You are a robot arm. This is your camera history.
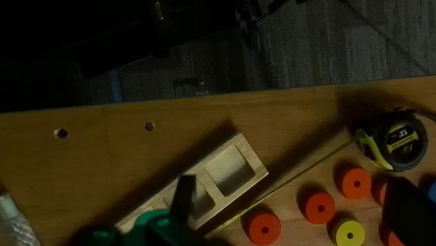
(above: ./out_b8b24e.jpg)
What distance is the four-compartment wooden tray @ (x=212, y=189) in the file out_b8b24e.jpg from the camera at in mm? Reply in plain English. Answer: That's 353 millimetres.
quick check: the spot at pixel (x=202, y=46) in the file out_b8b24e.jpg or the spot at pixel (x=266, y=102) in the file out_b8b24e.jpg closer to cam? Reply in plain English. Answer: Pretty sure it's the spot at pixel (x=266, y=102) in the file out_b8b24e.jpg.
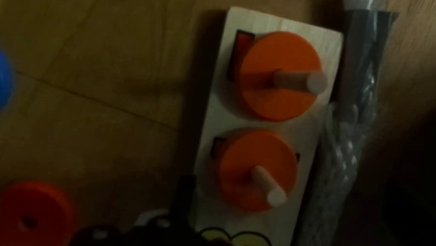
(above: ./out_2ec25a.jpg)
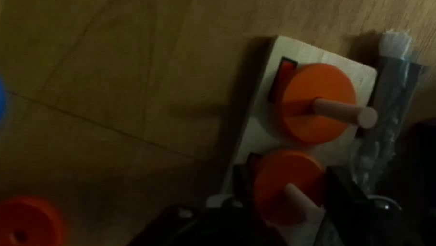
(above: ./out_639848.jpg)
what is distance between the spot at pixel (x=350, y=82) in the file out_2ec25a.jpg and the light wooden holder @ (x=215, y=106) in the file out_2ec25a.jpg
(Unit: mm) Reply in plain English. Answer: Roughly 61 millimetres in a straight line.
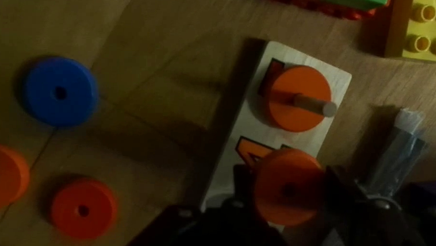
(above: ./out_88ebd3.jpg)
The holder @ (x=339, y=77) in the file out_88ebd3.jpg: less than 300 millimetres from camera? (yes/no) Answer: Yes
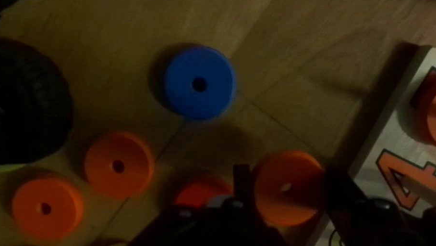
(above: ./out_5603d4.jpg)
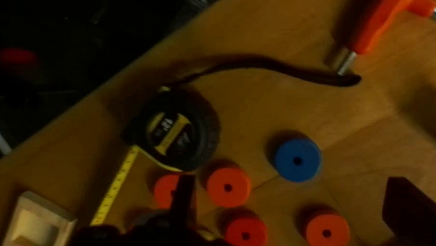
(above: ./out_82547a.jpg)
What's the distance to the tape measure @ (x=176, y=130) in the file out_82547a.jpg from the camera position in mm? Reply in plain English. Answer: Roughly 271 millimetres.
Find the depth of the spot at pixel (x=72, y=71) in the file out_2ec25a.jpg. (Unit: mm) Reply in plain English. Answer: I'd estimate 164 millimetres.
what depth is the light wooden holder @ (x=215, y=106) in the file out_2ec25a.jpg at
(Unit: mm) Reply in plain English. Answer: About 161 millimetres from the camera.
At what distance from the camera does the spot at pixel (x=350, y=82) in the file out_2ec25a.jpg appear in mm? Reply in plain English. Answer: I'd say 157 millimetres.
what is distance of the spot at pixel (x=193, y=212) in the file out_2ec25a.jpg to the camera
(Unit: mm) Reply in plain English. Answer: Looks like 145 millimetres.
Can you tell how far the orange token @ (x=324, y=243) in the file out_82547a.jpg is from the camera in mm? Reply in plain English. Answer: It's roughly 296 millimetres from the lens.
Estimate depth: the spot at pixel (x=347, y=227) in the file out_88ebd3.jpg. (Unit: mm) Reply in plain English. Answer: About 137 millimetres.
